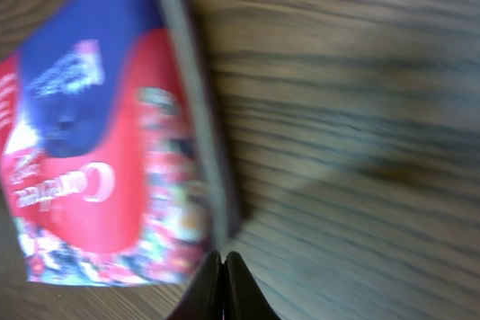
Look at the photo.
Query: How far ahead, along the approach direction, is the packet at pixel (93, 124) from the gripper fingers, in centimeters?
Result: Close to 3.2 centimeters.
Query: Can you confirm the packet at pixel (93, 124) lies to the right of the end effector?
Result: Nope
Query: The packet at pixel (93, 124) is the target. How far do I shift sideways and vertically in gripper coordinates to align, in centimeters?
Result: The gripper should go 4.8 centimeters to the left and 3.8 centimeters up.
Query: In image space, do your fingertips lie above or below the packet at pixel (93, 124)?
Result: The fingertips appear below the packet at pixel (93, 124) in the picture.
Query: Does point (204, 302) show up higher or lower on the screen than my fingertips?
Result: In the camera image, point (204, 302) appears lower than the fingertips.
